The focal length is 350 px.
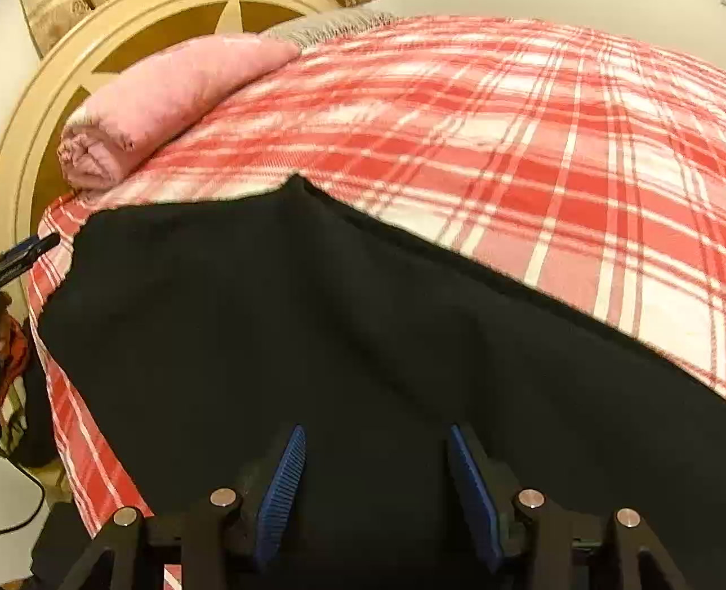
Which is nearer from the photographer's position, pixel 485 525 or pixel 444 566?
pixel 485 525

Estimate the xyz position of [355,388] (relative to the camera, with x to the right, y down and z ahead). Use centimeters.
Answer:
(-0.3, 3.8, 13.9)

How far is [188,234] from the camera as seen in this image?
0.784 ft

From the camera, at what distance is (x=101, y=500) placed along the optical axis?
0.158 m

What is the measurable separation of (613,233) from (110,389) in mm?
342

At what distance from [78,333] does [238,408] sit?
0.759ft

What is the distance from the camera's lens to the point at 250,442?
14.0 centimetres

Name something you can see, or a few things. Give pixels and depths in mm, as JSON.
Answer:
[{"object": "pants", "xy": [312, 347], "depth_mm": 156}]

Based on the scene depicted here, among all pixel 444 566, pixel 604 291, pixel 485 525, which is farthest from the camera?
pixel 604 291

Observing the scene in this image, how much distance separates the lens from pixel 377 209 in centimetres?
23.2

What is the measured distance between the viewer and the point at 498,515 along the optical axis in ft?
0.202

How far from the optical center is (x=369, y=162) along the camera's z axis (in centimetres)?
27.6

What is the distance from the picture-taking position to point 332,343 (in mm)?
153

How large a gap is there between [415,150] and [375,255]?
0.148 meters

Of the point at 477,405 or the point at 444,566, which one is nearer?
the point at 444,566

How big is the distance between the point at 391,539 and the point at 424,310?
0.306 feet

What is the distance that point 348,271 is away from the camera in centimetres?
16.5

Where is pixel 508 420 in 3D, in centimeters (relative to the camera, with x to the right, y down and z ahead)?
(5.2, 4.4, 11.0)
